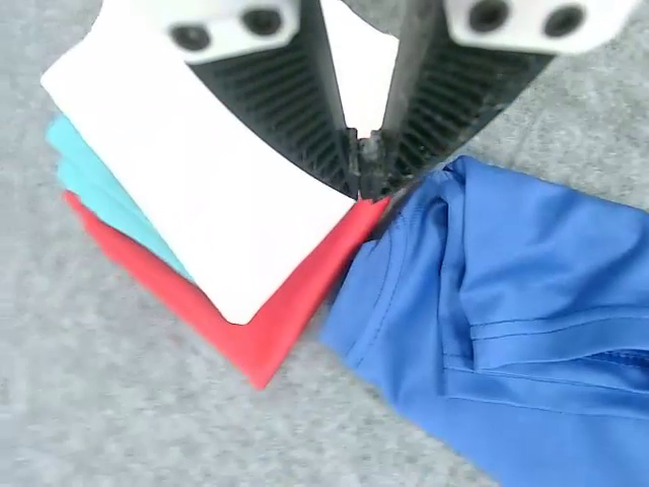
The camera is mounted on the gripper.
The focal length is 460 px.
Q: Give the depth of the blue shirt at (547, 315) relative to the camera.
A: Close to 20.5cm.
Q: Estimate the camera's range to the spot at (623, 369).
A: Somewhere near 20.0cm.
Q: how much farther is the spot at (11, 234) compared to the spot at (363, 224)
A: The spot at (11, 234) sits 9.0cm further back.
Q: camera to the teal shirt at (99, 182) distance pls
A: It's about 24.9cm away.
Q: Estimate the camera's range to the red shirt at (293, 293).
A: The depth is 23.8cm.
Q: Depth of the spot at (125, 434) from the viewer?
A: It's roughly 26.9cm from the lens.
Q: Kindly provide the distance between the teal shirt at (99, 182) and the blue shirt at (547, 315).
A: Around 23.4cm.
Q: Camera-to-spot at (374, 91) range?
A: 19.0cm or so.
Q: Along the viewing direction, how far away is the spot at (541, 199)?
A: I'd say 20.9cm.
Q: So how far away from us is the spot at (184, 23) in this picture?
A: It's roughly 7.4cm from the lens.
